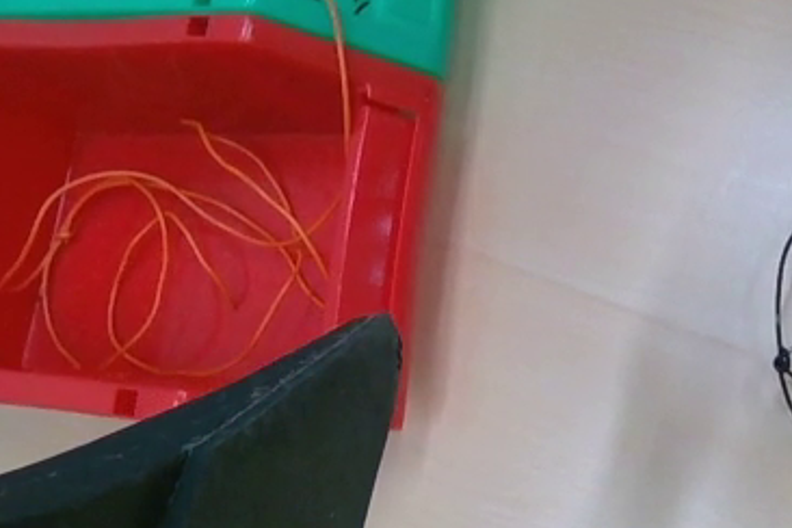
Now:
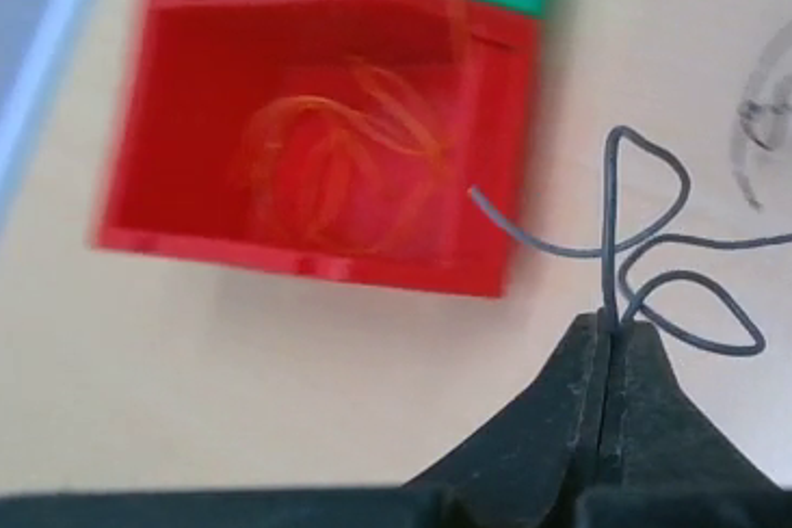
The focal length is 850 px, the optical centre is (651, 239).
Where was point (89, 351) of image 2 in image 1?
out of view
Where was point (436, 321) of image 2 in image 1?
hidden
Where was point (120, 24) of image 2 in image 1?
out of view
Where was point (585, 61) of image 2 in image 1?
[493, 135]
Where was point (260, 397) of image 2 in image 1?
out of view
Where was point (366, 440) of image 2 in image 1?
out of view
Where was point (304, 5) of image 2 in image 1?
[123, 51]
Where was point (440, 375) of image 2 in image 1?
out of view
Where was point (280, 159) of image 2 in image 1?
[74, 254]
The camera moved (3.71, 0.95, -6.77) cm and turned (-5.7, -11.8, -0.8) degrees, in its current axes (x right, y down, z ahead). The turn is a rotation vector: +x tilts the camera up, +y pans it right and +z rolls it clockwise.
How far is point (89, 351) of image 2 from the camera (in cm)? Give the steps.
Match in image 1: out of view, so can't triangulate
Estimated depth ≈ 47.2 cm
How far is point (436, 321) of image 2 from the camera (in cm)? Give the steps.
Match in image 1: hidden, so can't triangulate
Estimated depth ≈ 39.0 cm
